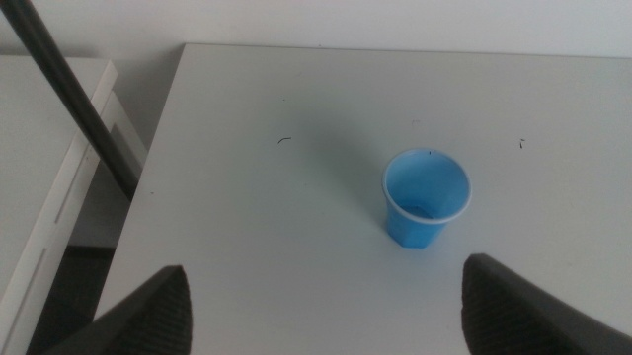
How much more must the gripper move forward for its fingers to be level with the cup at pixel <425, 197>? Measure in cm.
Looks like 28.6 centimetres.
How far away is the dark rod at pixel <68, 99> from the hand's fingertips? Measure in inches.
It measures 12.8 inches.
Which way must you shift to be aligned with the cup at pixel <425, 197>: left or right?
It's right for the cup at pixel <425, 197>.
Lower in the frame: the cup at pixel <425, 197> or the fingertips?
The fingertips are lower in the frame.
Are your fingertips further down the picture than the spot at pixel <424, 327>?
No.
